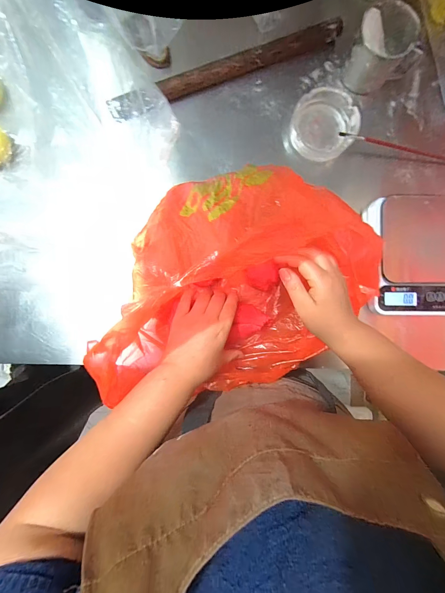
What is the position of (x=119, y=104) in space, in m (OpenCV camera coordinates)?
(-0.165, -0.309, 0.433)

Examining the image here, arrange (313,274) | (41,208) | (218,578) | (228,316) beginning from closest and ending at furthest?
(218,578)
(313,274)
(228,316)
(41,208)

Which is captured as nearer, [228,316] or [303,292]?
[303,292]

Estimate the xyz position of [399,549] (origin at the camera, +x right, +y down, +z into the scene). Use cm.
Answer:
(9.3, 13.3, 14.1)

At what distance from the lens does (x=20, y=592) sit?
0.18 m

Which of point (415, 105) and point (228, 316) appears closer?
point (228, 316)

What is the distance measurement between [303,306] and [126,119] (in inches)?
16.38

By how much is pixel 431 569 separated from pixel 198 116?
0.56 metres

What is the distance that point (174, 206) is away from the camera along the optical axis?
363 millimetres

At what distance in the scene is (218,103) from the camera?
45.4cm

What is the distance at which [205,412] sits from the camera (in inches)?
13.76

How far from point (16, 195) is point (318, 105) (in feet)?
1.66

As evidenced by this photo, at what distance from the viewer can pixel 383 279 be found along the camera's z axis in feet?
1.42

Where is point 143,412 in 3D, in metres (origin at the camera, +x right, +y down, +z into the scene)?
(-0.086, 0.125, 0.290)

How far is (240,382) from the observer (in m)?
0.39

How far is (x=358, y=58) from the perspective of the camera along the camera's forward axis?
1.390 ft

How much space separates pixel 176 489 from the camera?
18.5cm

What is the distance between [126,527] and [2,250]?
445 mm

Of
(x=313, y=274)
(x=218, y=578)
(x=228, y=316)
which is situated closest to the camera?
(x=218, y=578)

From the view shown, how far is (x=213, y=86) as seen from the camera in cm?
45.1

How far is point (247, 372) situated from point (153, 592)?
281 mm

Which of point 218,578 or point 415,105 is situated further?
point 415,105

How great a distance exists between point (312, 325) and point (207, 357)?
136 mm
